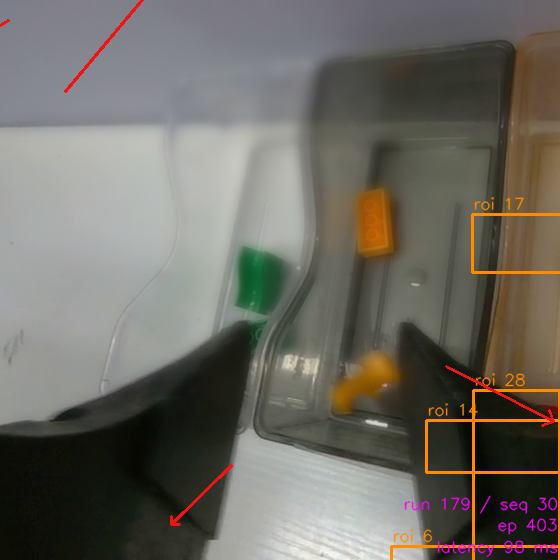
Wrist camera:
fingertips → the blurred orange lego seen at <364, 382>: 8.1cm
